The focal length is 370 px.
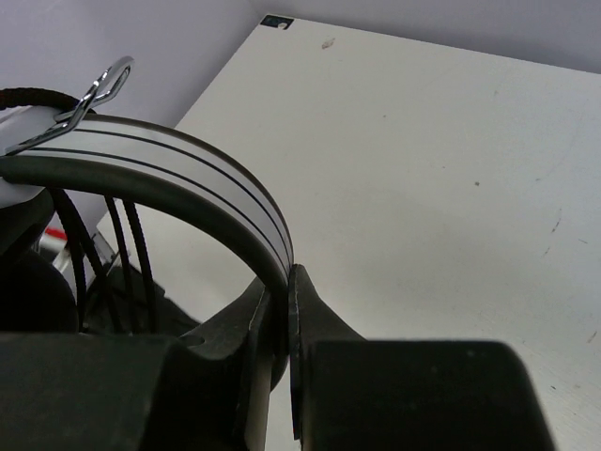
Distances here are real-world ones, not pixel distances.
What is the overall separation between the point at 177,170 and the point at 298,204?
551 mm

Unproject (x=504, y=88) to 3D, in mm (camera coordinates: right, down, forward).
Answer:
(314, -219, 560)

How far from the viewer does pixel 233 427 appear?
0.198ft

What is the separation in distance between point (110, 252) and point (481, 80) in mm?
827

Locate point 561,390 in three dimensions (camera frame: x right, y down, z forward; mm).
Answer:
(277, 170, 387)

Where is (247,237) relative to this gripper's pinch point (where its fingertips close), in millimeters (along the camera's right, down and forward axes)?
(-9, -15, -45)

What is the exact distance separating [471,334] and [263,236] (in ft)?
1.378

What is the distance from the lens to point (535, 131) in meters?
0.513

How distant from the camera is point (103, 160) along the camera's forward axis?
0.307ft

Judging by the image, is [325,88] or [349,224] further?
[325,88]

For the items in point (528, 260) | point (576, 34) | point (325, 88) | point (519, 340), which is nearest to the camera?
point (519, 340)

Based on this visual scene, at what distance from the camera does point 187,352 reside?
0.123ft

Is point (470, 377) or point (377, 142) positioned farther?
point (377, 142)

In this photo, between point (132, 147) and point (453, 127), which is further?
point (453, 127)

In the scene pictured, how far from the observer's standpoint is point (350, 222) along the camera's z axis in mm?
588

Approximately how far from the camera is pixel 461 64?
2.016ft

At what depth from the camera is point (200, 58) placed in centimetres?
92.2

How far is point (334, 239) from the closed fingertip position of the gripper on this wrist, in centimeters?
44.2

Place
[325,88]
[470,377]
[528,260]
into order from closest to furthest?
[470,377] < [528,260] < [325,88]

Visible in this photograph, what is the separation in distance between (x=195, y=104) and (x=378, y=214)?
0.603m

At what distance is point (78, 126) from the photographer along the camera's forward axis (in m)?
0.101

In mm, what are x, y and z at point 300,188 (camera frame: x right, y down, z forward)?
(0, -77, 661)

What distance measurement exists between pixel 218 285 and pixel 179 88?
0.552 m

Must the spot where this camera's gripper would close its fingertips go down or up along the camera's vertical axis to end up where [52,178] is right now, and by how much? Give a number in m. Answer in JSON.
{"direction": "up", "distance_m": 0.030}

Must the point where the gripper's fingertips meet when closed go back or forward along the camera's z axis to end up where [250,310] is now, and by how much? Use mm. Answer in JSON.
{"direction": "back", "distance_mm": 56}

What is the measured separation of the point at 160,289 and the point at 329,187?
1.116ft

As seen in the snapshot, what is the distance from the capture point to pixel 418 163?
1.886 ft
